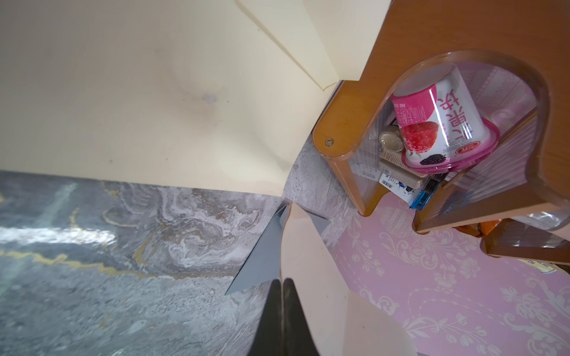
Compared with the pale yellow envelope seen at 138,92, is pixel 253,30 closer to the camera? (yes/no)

No.

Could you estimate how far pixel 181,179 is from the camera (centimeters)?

10 centimeters.

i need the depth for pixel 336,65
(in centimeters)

15 centimeters.

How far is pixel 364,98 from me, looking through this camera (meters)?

0.17 meters.

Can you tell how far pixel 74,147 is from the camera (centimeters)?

7 centimeters.

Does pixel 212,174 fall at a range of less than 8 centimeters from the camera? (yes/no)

No.

